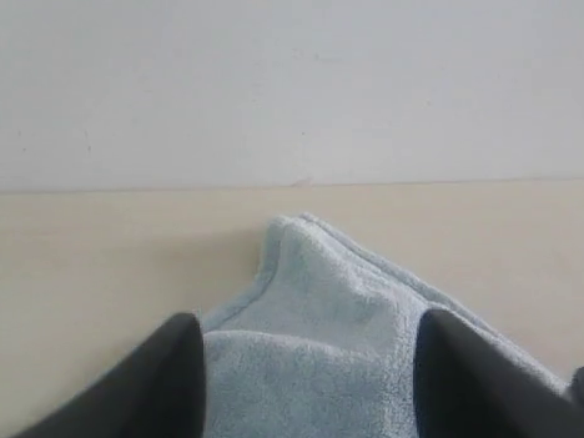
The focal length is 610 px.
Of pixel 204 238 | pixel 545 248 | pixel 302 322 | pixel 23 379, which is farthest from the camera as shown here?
pixel 545 248

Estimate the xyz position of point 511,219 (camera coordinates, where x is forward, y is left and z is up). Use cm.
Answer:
(70.6, -25.3, 0.0)

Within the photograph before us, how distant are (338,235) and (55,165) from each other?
0.268 meters

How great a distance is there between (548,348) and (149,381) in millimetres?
516

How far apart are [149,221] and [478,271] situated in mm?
324

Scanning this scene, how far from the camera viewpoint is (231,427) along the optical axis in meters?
0.401

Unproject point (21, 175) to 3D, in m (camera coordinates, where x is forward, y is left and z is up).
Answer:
(0.554, 0.238, 0.039)

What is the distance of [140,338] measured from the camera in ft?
1.491

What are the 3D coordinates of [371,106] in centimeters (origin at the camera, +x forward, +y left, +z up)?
(63.4, -8.2, 11.6)

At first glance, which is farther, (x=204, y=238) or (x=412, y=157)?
(x=412, y=157)

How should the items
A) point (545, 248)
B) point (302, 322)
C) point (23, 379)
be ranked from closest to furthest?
point (23, 379) < point (302, 322) < point (545, 248)

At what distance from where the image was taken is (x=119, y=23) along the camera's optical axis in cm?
49.9

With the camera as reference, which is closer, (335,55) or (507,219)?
(335,55)

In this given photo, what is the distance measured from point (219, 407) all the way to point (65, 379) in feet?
0.339

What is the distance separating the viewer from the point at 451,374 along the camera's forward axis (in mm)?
97

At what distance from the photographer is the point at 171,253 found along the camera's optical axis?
1.772ft

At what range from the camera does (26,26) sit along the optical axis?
0.478 meters

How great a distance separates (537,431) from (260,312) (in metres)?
0.434

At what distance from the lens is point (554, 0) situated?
2.050 ft

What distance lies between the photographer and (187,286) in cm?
51.0

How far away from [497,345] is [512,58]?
1.034 feet

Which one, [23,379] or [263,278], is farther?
[263,278]

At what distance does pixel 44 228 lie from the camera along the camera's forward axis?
535 millimetres
